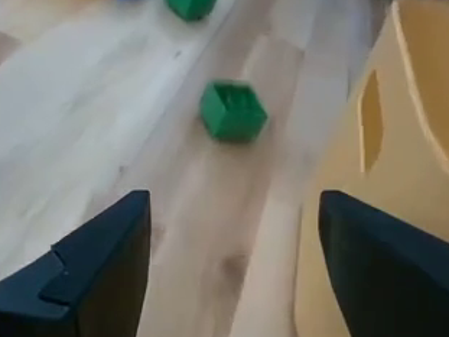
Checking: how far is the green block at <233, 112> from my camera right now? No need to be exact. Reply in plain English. The distance between the lens and the green block at <233, 112> is 28 cm.
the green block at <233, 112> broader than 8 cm No
